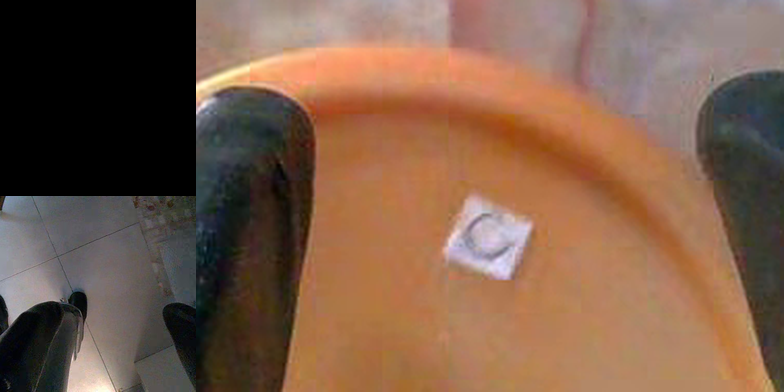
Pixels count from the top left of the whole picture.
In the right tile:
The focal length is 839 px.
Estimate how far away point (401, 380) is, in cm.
12.8
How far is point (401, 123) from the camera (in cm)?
14.4
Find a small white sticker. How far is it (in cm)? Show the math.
Location: (490, 237)
Edges: (454, 225), (522, 253)
Apparent size = √((522 − 454)² + (253 − 225)²) = 74 px
Real size ≈ 1.2 cm
Distance = focal length × real size ÷ apparent size = 839 × 1.2 ÷ 74 = 13.6 cm
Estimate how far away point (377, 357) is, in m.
0.129
